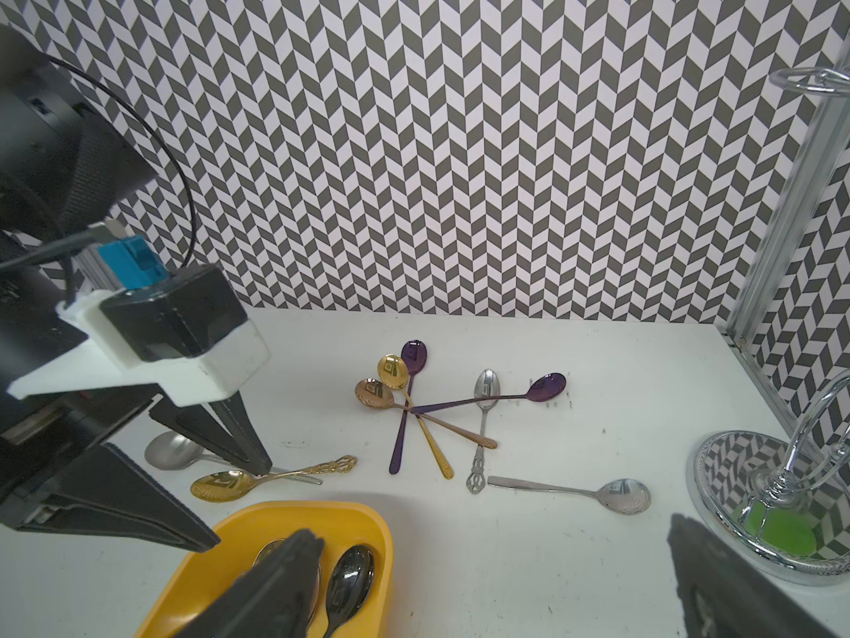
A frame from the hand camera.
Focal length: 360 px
Determine if the gold spoon near [225, 486] sits right or left of the dark purple spoon near [551, 384] in the picture. -> Left
right or left: where does the gold spoon near [225, 486] have to go to get to the silver spoon near [625, 497]? -> Right
To get the gold spoon near [225, 486] to the dark purple spoon near [551, 384], which way does it have to go in the frame: down or up? -> Up
